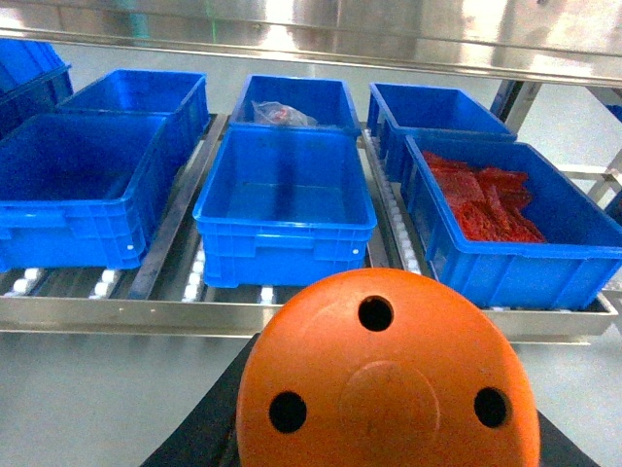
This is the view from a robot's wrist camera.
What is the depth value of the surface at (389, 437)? 0.066 m
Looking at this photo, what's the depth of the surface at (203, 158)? 1.160 m
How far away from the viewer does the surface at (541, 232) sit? 0.998 m
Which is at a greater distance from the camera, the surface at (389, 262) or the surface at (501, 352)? the surface at (389, 262)
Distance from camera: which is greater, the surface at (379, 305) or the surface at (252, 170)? the surface at (252, 170)
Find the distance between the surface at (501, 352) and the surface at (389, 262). 0.842 m
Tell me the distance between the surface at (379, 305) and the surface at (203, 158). 1.172 m
